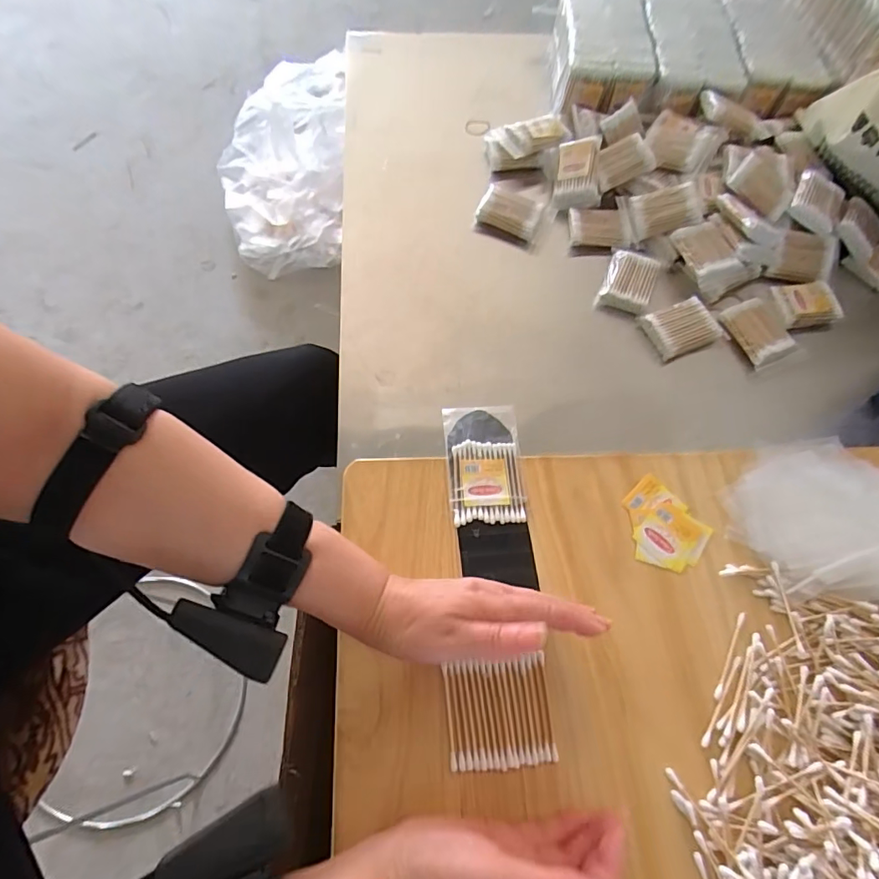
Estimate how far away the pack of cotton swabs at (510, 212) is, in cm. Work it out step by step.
Edge pixels: (478, 203), (541, 224)
Physical size ≈ 8.5 cm
Size in pixels = √((541 − 478)² + (224 − 203)²) = 66 px
Focal length ≈ 510 px
Depth = focal length × physical size ÷ size in pixels = 510 × 8.5 ÷ 66 = 65.7 cm
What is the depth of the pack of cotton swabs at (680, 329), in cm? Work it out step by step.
Edge pixels: (650, 342), (713, 316)
Physical size ≈ 7.8 cm
Size in pixels = √((713 − 650)² + (342 − 316)²) = 68 px
Depth = focal length × physical size ÷ size in pixels = 510 × 7.8 ÷ 68 = 58.5 cm
